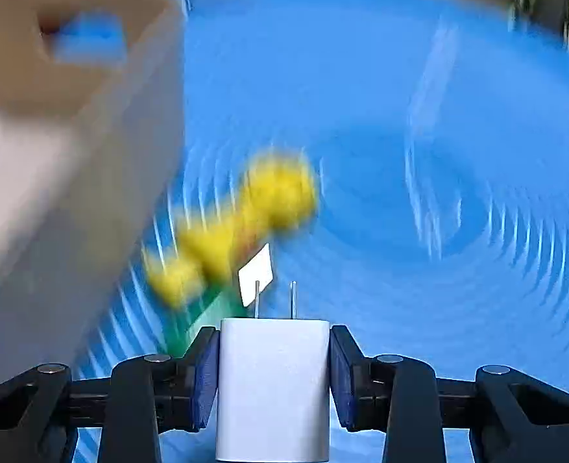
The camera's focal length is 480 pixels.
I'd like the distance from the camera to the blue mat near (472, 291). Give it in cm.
28.9 cm
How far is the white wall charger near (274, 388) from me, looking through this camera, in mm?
126 mm
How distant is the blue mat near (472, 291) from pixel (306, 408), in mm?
199 mm
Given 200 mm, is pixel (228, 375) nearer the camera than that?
Yes
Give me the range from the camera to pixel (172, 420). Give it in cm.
9.4 cm
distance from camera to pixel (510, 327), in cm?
27.5 cm
